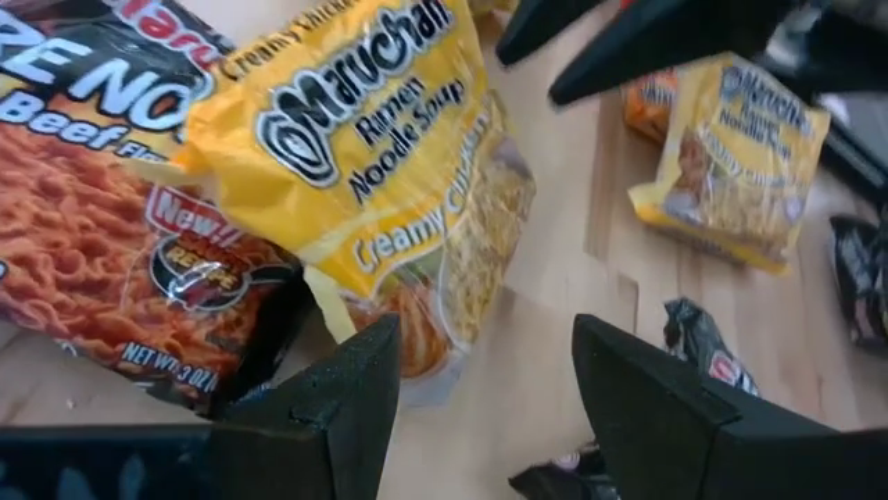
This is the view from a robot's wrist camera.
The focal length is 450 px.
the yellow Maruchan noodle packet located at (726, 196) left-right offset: Right 6.2 inches
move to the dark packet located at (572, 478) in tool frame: Right 1.3 inches / down 2.9 inches / forward 1.0 inches
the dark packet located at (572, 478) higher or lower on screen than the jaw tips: Lower
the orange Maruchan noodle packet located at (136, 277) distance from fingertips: 3.6 inches
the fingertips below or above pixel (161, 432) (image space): Above
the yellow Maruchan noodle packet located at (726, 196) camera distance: 10.7 inches
